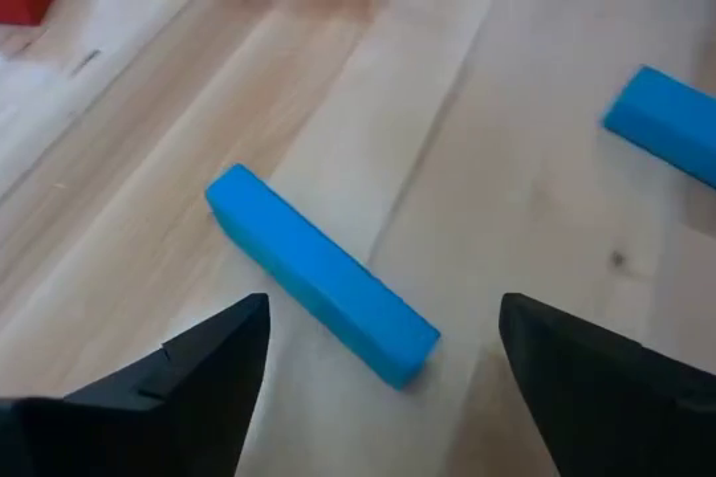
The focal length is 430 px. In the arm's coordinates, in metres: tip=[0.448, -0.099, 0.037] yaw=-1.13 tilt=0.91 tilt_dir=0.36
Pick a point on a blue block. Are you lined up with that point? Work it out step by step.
Blue block: pixel (318, 292)
Where the gripper would land if it went straight down: (383, 317)
Error right in the image ≈ -0.016 m
Error up in the image ≈ 0.005 m
Image right, in the arm's axes = (cos(yaw), sin(yaw)) = (cos(-1.13), sin(-1.13)) = (0.427, -0.904)
Image up, in the arm's axes = (-sin(yaw), cos(yaw)) = (0.904, 0.427)
Move = error right * image right + error up * image up = -0.016 * (0.427, -0.904) + 0.005 * (0.904, 0.427) = (-0.002, 0.017) m
Goal = tip + move = (0.448, -0.099) + (-0.002, 0.017) = (0.446, -0.082) m
Distance to move = sqrt((-0.002)^2 + 0.017^2) = 0.017 m
Lined up (within 0.02 m)? 0.017 < 0.02, so yes
